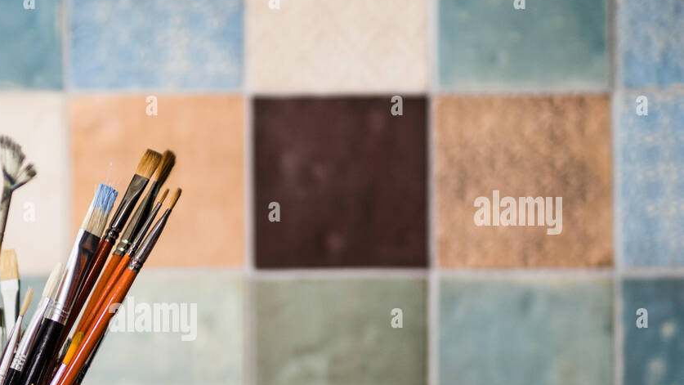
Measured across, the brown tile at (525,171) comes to 98 mm.
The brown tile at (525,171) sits 896 mm from the camera.
